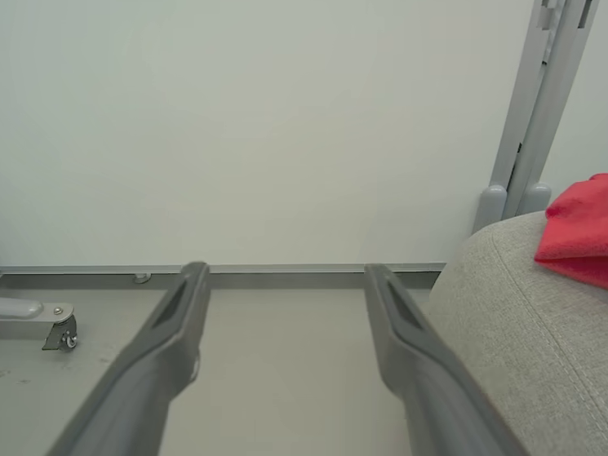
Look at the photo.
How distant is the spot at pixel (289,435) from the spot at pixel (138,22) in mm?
Straight line: 624 mm.

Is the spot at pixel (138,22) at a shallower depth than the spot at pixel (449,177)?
Yes.

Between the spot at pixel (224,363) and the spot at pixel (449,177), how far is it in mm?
About 489 mm, straight-line.

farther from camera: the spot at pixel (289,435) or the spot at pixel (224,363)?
That would be the spot at pixel (224,363).

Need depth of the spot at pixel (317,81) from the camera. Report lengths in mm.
About 590 mm.

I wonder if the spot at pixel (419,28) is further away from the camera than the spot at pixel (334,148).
No.

